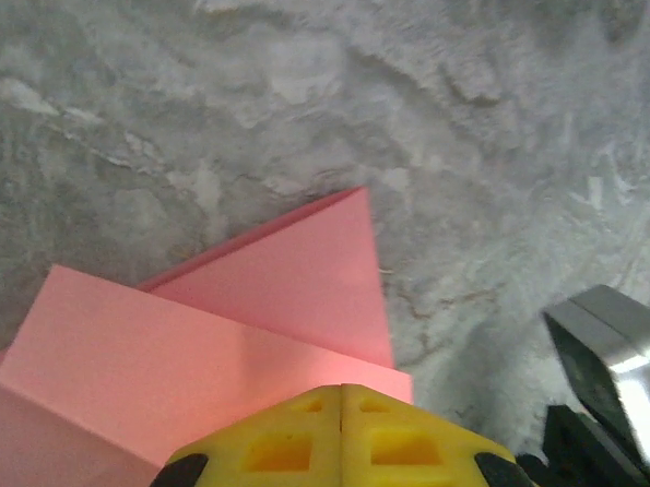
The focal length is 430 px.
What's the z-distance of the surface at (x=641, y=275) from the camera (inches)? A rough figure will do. 16 inches
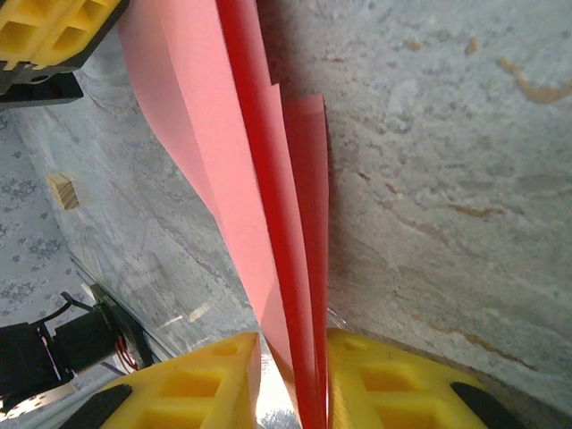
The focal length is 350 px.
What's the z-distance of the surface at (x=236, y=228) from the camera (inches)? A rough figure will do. 4 inches
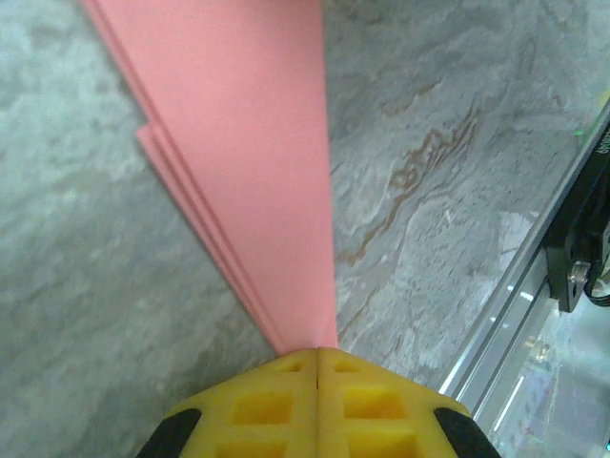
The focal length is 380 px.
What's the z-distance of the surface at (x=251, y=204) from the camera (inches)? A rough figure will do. 3 inches
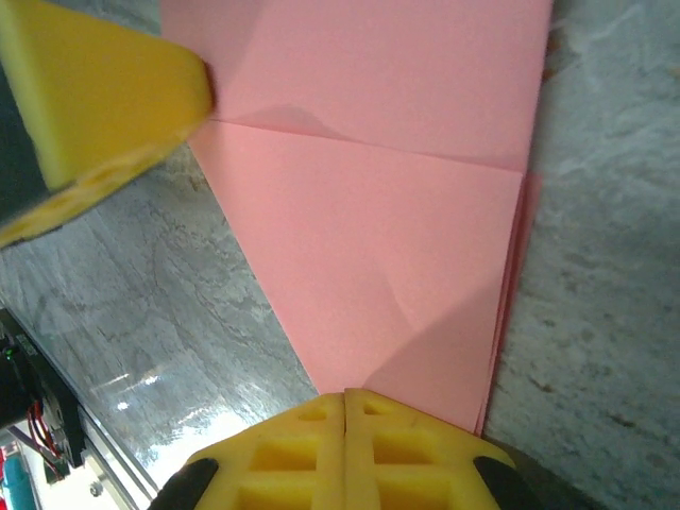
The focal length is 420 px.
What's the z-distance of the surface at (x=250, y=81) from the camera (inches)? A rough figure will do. 4 inches
